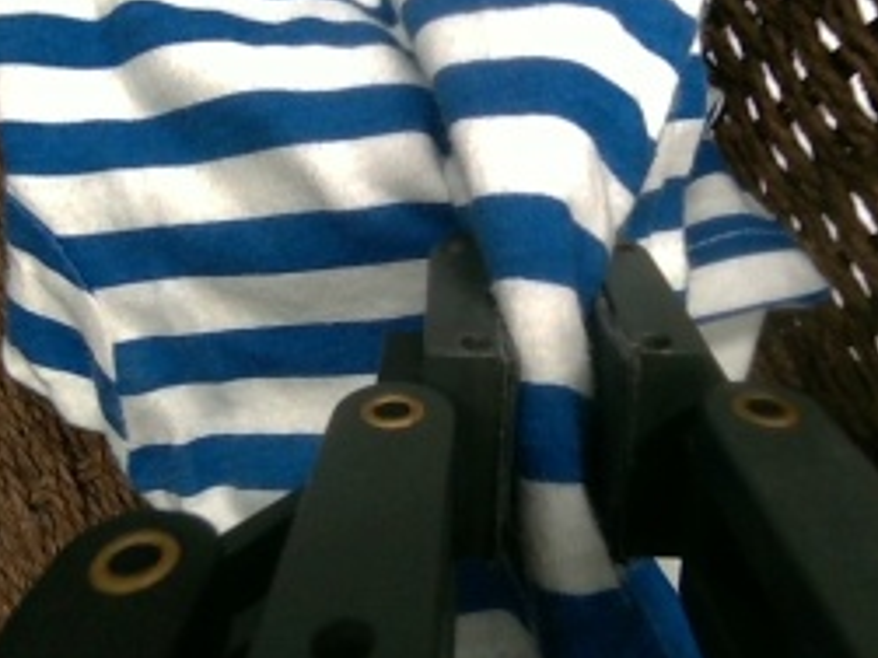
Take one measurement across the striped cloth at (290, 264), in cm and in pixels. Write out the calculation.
True size ~ 14.6 cm
Endpoints: (8, 295), (763, 214)
Apparent size = sqrt((763 - 8)**2 + (295 - 214)**2) = 759 px
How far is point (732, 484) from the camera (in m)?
0.06
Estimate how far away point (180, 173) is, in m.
0.12
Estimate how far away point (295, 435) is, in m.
0.11
